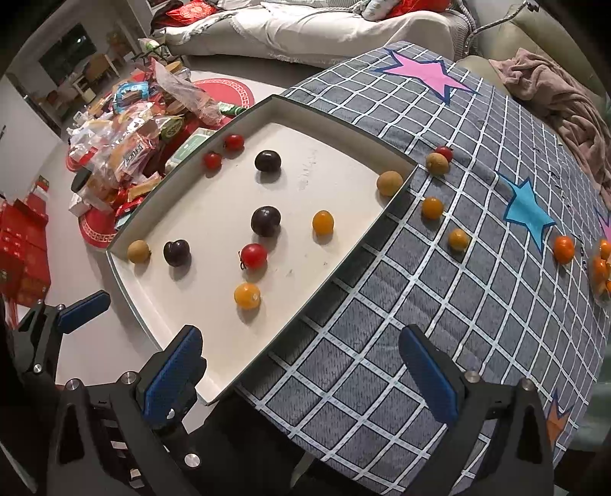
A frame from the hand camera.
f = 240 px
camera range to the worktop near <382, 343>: 18.3 cm
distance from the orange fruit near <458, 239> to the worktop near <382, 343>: 12.2 cm
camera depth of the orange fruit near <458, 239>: 18.7 cm
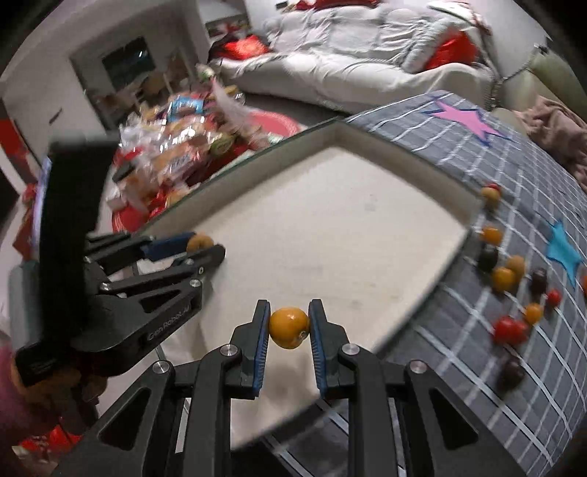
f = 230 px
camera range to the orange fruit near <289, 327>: 10.5 cm
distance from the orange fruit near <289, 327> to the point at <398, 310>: 9.0 cm
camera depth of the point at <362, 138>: 23.9 cm
